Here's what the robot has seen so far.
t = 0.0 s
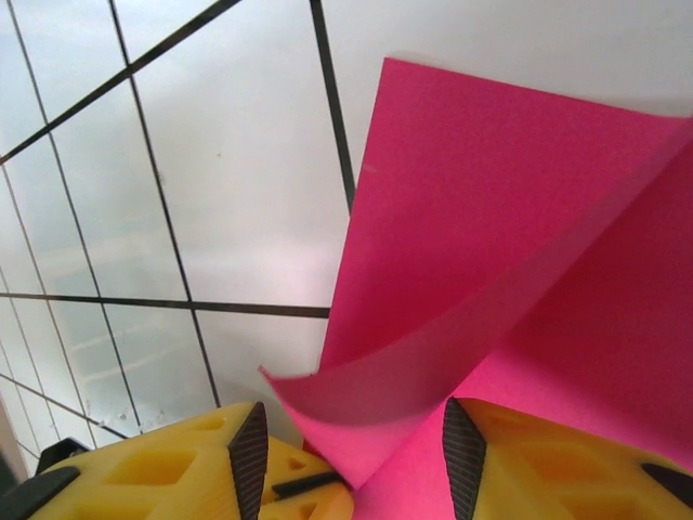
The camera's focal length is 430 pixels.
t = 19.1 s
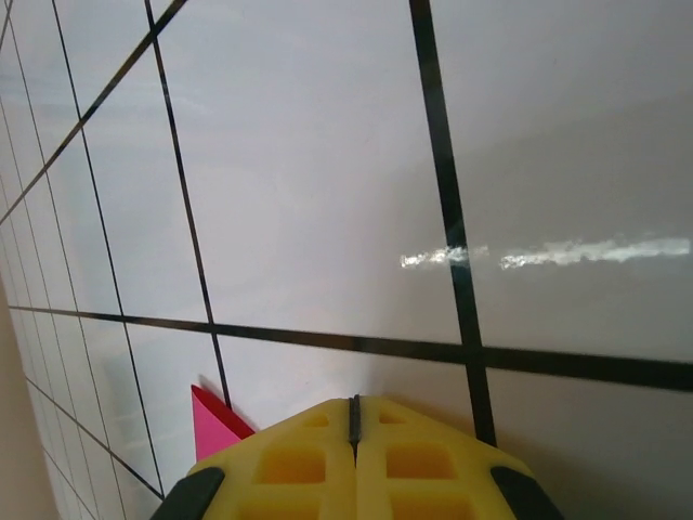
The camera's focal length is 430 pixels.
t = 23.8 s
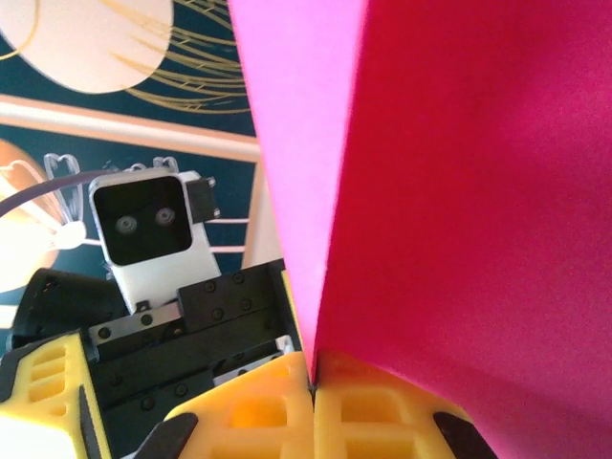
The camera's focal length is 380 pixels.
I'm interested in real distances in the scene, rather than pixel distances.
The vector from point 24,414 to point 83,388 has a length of 2 cm.
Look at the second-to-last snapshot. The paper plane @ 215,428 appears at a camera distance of 15 cm.
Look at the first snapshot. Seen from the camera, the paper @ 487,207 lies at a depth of 10 cm.
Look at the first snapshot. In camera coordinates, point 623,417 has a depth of 9 cm.
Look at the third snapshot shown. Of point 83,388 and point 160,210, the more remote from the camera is point 160,210.
